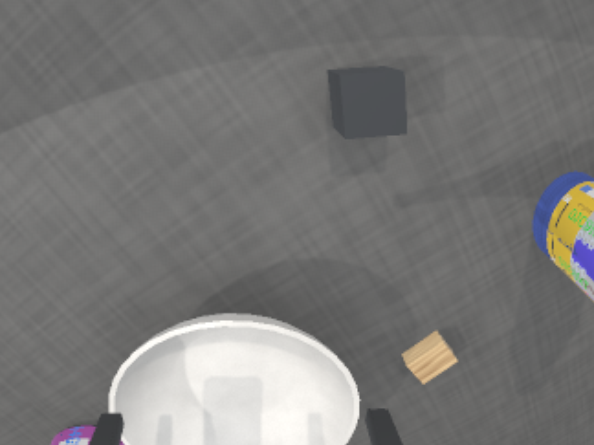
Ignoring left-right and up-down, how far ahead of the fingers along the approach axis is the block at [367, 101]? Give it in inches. 3.2
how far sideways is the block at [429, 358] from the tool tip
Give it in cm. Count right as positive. 10.9
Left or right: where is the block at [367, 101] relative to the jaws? right
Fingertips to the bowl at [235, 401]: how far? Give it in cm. 14.3
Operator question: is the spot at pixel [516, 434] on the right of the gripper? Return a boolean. true
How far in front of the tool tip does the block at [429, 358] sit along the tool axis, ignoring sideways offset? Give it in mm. 95
